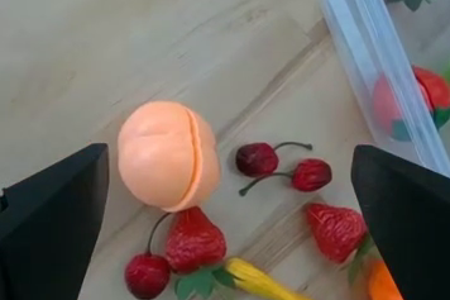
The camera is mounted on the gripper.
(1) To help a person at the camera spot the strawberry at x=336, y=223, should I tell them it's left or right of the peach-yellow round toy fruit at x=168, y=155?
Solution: right
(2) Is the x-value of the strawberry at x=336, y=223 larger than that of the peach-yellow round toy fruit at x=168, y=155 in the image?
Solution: yes
